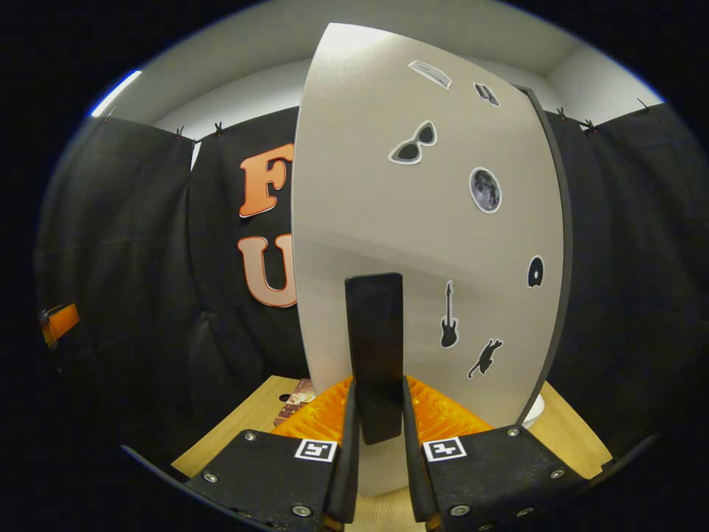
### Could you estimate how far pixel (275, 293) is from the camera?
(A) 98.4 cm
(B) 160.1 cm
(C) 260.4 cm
(A)

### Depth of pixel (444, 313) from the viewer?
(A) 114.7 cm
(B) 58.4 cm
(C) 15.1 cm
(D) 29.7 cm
(C)

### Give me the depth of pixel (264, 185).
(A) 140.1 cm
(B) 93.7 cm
(B)

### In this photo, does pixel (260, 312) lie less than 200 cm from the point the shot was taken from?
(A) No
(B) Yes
(B)

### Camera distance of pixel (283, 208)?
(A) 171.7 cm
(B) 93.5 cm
(B)

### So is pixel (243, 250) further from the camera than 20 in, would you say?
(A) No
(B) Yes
(B)

